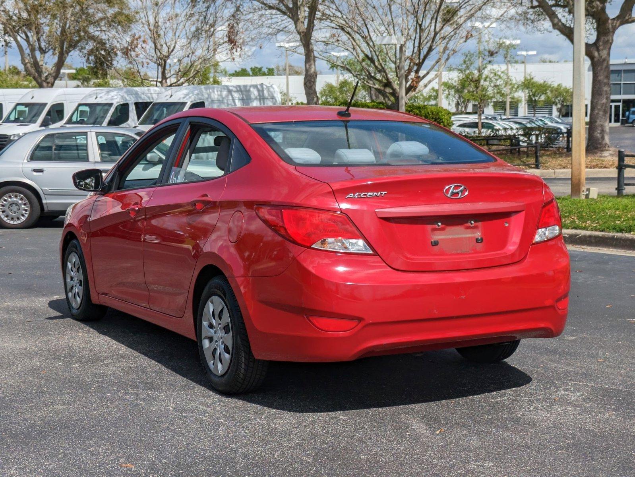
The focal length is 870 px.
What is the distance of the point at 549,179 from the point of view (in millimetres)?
22906

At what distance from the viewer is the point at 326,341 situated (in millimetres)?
4250

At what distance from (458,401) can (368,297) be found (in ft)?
3.26

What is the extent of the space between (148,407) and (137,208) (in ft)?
5.18

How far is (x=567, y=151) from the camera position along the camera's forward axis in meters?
28.7

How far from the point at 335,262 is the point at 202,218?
109cm

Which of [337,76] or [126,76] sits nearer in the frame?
[126,76]

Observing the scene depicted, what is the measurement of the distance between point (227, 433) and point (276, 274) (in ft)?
2.67

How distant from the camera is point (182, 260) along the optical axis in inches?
202

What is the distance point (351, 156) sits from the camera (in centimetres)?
486

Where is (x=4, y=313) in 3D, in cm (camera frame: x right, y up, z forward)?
(-265, -63, 735)

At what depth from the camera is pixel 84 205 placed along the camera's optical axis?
6.81m

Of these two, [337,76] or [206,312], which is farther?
[337,76]

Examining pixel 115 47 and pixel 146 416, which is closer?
pixel 146 416

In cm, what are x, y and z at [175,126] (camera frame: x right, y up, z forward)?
(-95, 75, 580)

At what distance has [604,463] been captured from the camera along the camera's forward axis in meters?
3.83

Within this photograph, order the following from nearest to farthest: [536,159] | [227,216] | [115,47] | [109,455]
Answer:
[109,455]
[227,216]
[536,159]
[115,47]

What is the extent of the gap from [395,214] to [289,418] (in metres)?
1.20

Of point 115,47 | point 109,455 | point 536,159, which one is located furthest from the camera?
point 115,47

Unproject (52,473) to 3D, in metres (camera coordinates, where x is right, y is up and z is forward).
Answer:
(-1.15, -1.02, 3.76)

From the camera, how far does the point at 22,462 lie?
3.89 meters

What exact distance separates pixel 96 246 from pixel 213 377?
1.97m

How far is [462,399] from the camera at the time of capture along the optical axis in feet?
15.7
